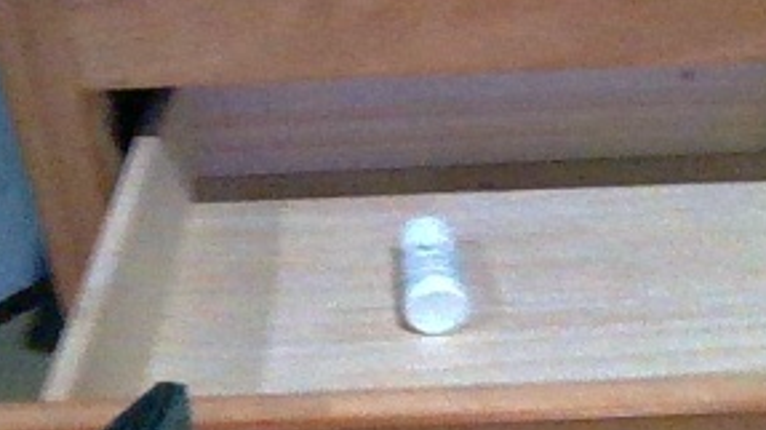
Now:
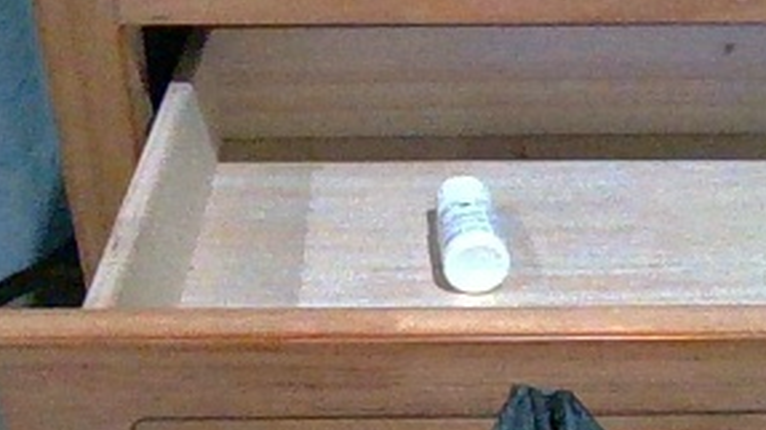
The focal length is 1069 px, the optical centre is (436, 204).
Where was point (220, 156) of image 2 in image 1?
[194, 197]
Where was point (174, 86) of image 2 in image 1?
[140, 141]
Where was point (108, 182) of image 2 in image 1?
[78, 238]
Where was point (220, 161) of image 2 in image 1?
[193, 202]
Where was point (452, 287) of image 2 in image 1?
[414, 329]
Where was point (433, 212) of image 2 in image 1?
[398, 250]
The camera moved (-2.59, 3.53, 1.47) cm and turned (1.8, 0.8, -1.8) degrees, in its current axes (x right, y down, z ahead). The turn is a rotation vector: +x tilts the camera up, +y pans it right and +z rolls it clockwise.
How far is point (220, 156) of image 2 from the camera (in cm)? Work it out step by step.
Same point in image 1: (194, 197)
Lens distortion: small
With the camera's turn undone = (194, 197) rotated by (-1.8, -0.8, 1.8) degrees = (178, 223)
Shift in y = 223 - 156 = 67 px
Pixels from centre = 223 - 204 = 19 px
Depth = (focal length * move down - pixels from centre * move ahead) / shift = (1069 * 3.53 - 19 * 1.47) / 67 = (3773.57 - 27.93) / 67 = 3745.64 / 67 = 55.9 cm
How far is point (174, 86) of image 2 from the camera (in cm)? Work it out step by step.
Same point in image 1: (140, 141)
Lens distortion: small
With the camera's turn undone = (140, 141) rotated by (-1.8, -0.8, 1.8) degrees = (126, 165)
Shift in y = 165 - 86 = 79 px
Pixels from centre = 165 - 204 = -39 px
Depth = (focal length * move down - pixels from centre * move ahead) / shift = (1069 * 3.53 - (-39) * 1.47) / 79 = (3773.57 - (-57.33)) / 79 = 3830.9 / 79 = 48.5 cm
